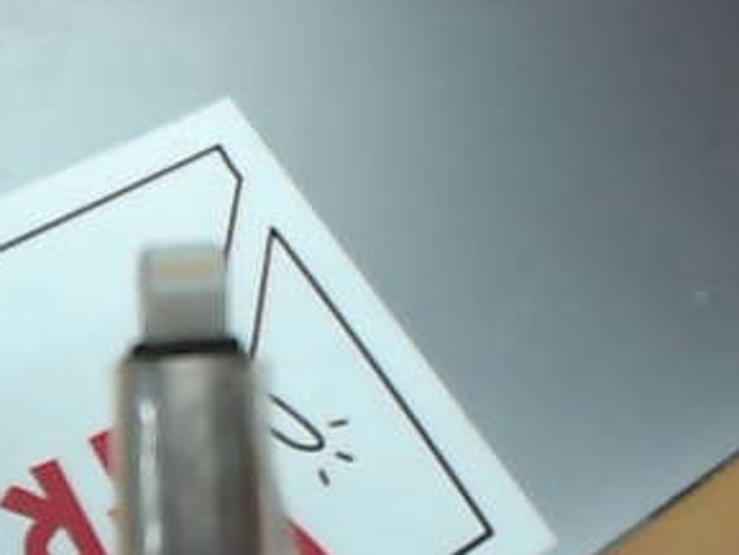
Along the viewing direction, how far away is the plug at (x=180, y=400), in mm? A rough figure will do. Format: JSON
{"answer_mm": 80}
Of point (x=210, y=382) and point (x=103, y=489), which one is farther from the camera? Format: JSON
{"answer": "point (x=103, y=489)"}
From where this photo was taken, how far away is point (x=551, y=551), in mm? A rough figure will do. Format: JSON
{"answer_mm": 167}
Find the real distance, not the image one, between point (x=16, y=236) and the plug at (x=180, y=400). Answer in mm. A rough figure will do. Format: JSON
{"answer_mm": 107}
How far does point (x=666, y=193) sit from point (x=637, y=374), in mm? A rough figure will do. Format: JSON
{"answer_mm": 36}
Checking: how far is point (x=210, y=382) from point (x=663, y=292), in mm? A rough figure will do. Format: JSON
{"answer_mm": 126}
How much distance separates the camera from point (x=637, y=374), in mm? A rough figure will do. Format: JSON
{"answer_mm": 184}
